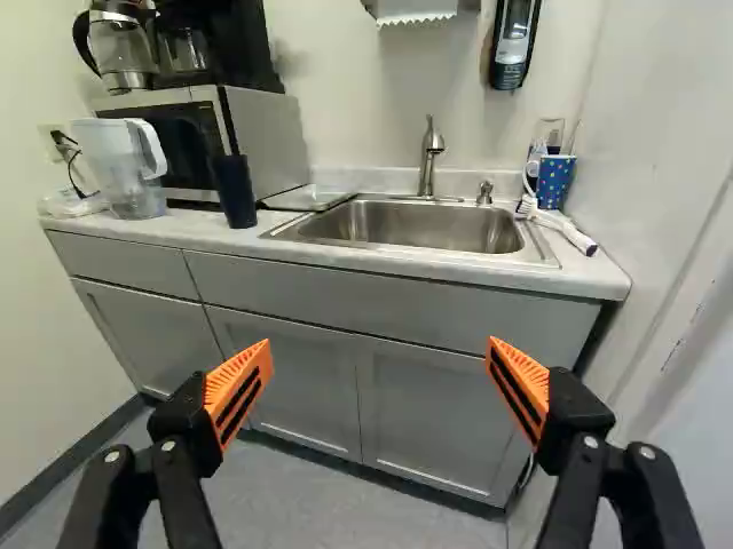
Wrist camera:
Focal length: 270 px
Operator: Length of the straight line joining the counter at (196,230) and the grey cabinets at (423,406)? (in m) Return JSON.
Robot: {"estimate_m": 0.734}
Operator: Find the real distance, not the image one, between the point at (420,283) and the point at (103,480). (in m) Return JSON.
Robot: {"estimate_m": 0.476}
Operator: How far does the point at (420,283) lie from the point of view of this shot? (in m) Return JSON.
Robot: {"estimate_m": 0.526}
Operator: what depth is the counter at (196,230) at
(in m) Return JSON.
Robot: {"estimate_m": 0.700}
Operator: From where this photo was taken, how far away is the grey cabinets at (423,406)? (in m) Return JSON.
Robot: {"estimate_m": 0.699}
Operator: Am I right that the point at (430,192) is closer to the camera than the point at (103,480), or not? Return JSON.
Robot: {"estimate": false}
